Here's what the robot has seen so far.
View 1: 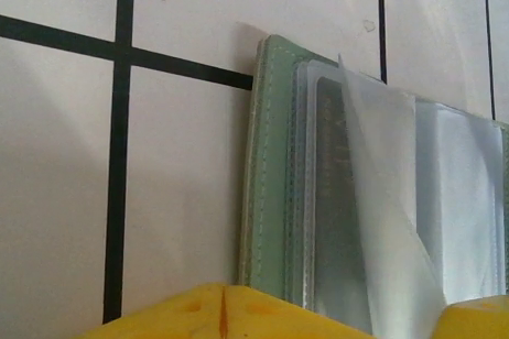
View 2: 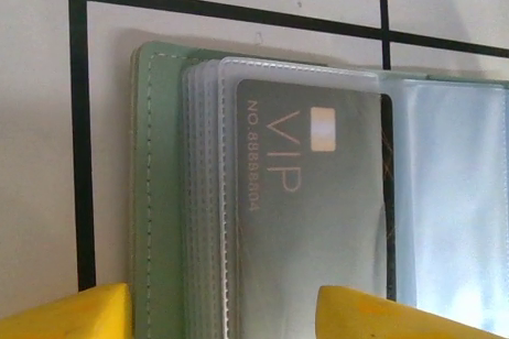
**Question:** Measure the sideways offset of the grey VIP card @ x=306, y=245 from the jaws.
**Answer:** Right by 2.1 cm

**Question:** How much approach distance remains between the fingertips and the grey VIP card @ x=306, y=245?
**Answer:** 1.6 cm

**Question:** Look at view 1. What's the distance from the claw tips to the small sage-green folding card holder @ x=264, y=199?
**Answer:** 2.5 cm

